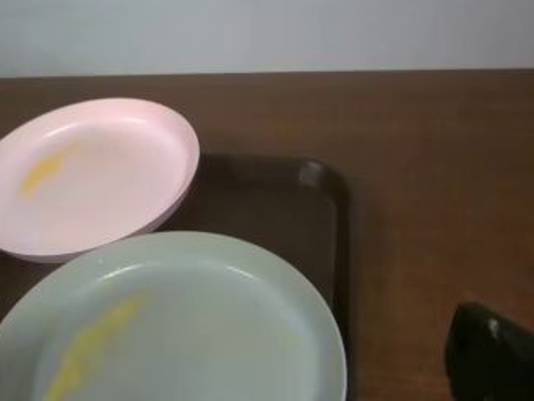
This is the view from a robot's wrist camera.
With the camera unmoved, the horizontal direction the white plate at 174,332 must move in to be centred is right.
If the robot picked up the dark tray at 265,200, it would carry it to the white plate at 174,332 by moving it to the left in the frame.
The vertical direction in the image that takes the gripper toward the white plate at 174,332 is down.
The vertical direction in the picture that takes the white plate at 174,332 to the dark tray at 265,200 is up.
